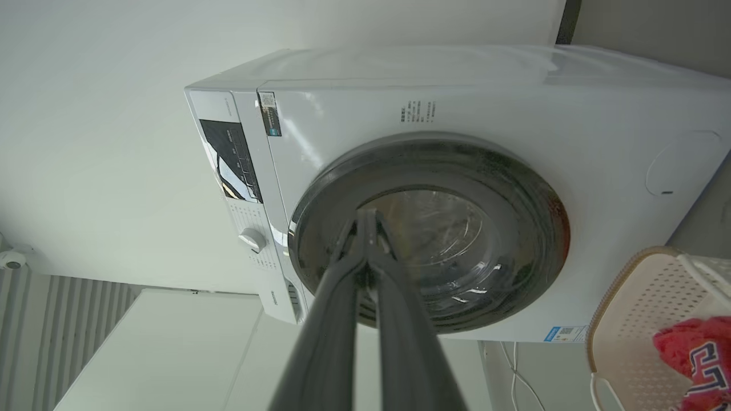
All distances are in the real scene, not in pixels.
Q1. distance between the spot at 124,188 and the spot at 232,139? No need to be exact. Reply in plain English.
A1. The vector from the spot at 124,188 to the spot at 232,139 has a length of 115cm.

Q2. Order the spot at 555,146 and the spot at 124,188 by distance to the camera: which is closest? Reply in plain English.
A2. Of the two, the spot at 555,146 and the spot at 124,188, the one nearest the camera is the spot at 555,146.

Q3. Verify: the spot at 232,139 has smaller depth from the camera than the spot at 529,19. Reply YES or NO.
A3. YES

